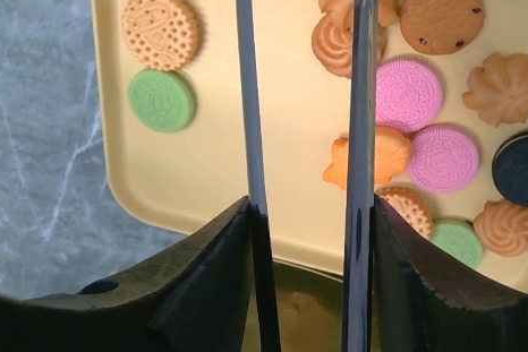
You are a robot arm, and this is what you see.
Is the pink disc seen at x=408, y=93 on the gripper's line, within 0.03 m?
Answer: No
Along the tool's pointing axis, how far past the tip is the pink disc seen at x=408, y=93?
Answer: Approximately 107 mm.
